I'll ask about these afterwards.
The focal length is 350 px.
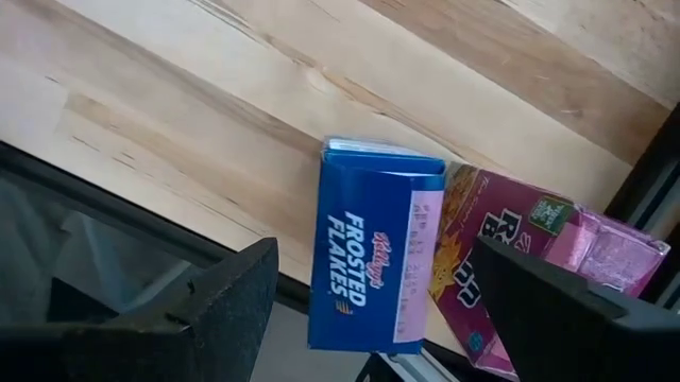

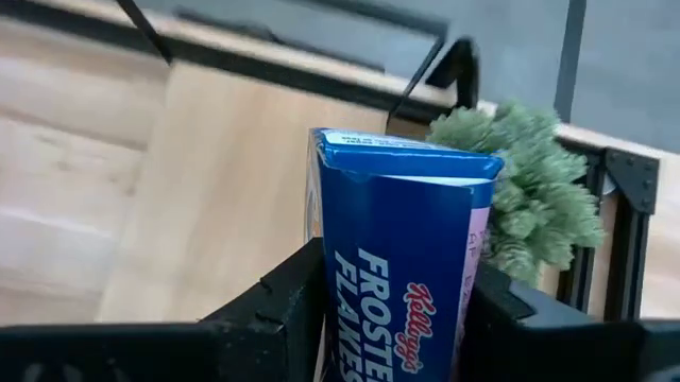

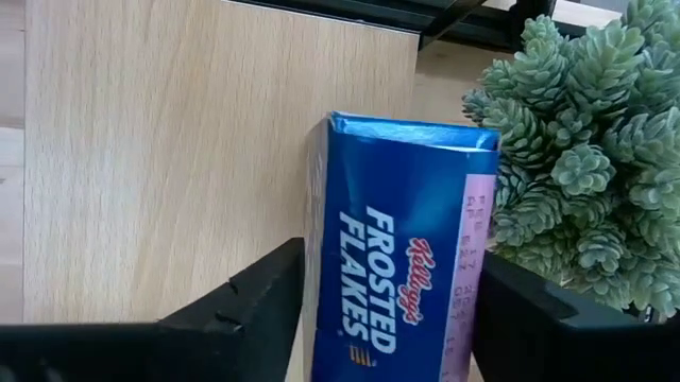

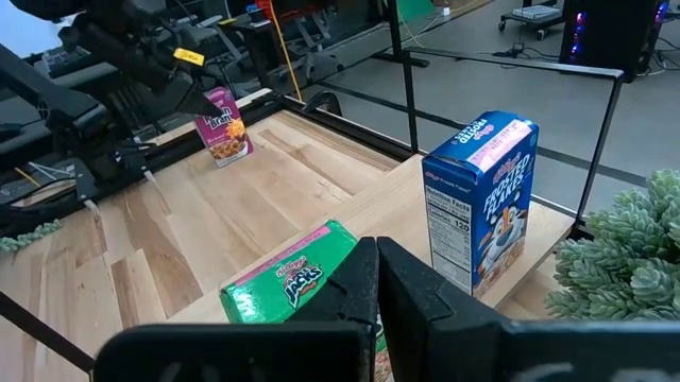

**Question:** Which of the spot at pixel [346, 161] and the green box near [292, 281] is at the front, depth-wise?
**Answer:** the green box near [292, 281]

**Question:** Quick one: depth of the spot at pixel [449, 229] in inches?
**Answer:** about 9.5 inches

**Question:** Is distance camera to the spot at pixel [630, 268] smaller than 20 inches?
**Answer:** yes

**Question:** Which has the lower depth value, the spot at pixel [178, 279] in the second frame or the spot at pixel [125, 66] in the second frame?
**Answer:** the spot at pixel [178, 279] in the second frame

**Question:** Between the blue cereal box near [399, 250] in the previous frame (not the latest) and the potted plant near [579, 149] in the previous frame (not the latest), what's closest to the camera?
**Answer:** the blue cereal box

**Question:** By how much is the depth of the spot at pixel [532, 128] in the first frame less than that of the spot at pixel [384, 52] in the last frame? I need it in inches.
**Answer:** 144.8 inches

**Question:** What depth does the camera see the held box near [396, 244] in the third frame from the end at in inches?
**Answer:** about 2.6 inches

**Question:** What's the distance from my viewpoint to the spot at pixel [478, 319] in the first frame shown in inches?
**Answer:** about 5.4 inches

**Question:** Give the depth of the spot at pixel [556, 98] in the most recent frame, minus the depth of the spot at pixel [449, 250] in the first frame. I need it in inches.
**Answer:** 88.4 inches

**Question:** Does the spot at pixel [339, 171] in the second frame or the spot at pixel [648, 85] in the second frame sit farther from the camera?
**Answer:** the spot at pixel [648, 85] in the second frame

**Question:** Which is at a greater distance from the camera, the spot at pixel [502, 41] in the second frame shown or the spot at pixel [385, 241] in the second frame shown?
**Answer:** the spot at pixel [502, 41] in the second frame shown

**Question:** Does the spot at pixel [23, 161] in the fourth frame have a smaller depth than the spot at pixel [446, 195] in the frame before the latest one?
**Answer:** no

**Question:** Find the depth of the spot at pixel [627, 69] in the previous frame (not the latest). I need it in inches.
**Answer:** about 4.8 inches

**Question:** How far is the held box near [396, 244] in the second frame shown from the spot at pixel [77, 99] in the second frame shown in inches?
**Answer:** about 15.5 inches

